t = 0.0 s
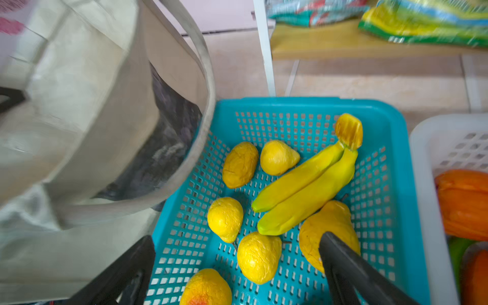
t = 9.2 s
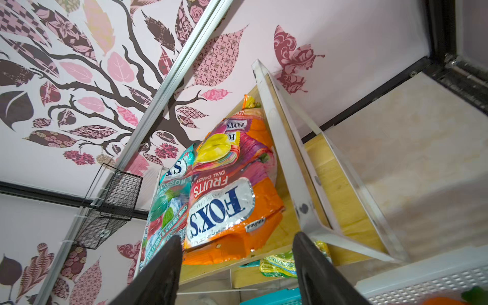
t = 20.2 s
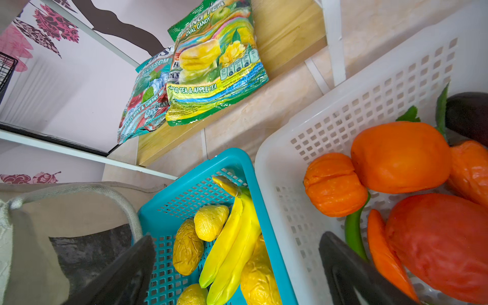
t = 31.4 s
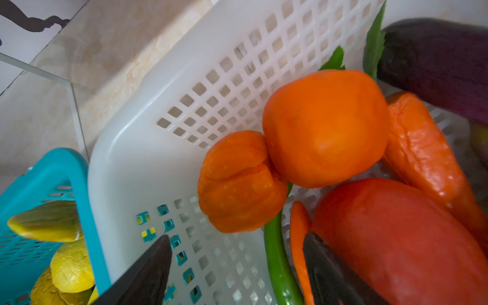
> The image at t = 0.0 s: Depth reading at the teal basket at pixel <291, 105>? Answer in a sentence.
The distance from the camera to the teal basket at pixel <291, 105> is 24.1 centimetres.
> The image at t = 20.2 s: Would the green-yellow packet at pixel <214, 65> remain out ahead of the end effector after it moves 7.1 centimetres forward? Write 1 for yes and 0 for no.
1
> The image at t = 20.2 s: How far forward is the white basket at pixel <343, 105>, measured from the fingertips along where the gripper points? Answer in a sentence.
Projected onto the approach axis, the distance from the fingertips to the white basket at pixel <343, 105> comes to 11.5 centimetres.
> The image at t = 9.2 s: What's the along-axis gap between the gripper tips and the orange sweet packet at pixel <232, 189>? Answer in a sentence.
Along the tool axis, the orange sweet packet at pixel <232, 189> sits beyond the tool tip by 5.2 centimetres.
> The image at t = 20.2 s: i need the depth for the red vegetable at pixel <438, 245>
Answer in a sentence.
Seen from the camera, the red vegetable at pixel <438, 245> lies at a depth of 13.0 centimetres.
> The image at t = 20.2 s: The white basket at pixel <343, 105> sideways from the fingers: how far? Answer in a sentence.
The arm's lateral step to align the jaws with the white basket at pixel <343, 105> is 11.4 centimetres to the right.
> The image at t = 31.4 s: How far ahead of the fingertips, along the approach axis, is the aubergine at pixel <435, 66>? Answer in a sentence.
The approach depth from the fingertips to the aubergine at pixel <435, 66> is about 4.4 centimetres.
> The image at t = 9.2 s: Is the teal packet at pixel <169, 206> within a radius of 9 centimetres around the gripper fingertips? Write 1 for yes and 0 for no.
0
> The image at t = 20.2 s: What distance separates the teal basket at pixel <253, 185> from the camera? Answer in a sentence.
The teal basket at pixel <253, 185> lies at roughly 20.0 centimetres from the camera.
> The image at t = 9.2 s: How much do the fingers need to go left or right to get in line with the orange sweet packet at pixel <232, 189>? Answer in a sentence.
The horizontal offset in the image from the tool tip to the orange sweet packet at pixel <232, 189> is 0.2 centimetres to the left.
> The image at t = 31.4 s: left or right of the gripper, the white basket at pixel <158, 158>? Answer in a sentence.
Compared with the jaws, the white basket at pixel <158, 158> is off to the left.
